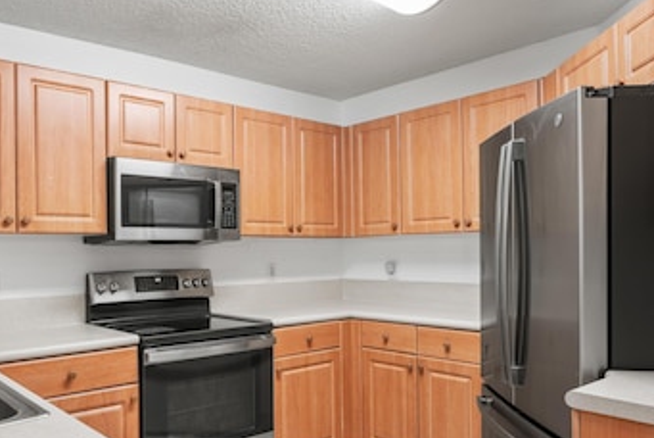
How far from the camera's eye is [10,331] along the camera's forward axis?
2.36 meters

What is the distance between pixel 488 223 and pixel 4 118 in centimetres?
206

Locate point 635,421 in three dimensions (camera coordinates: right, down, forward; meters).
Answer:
(0.71, 0.48, 1.38)

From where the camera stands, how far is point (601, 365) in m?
1.67

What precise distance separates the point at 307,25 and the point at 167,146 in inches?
35.4

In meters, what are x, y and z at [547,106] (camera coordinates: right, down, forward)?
(0.69, -0.36, 1.93)

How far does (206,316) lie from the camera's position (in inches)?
119

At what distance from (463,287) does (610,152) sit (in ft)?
5.73

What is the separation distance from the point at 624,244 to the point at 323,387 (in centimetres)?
183

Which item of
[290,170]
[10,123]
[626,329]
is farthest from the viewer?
[290,170]

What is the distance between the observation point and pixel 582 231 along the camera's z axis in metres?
1.71

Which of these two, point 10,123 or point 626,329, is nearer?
point 626,329

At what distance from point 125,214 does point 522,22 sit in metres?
2.10

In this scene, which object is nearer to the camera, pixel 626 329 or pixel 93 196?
pixel 626 329

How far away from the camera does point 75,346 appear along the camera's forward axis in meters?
2.06

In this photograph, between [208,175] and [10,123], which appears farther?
[208,175]

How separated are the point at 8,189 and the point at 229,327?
3.78 ft

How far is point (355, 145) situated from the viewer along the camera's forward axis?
373cm

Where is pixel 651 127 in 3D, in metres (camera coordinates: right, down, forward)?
(0.88, -0.25, 1.70)

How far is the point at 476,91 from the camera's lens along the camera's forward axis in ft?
11.3

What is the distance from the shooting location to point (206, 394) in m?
2.46

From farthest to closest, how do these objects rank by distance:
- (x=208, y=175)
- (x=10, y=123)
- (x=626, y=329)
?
(x=208, y=175) → (x=10, y=123) → (x=626, y=329)

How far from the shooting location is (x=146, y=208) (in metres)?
2.59
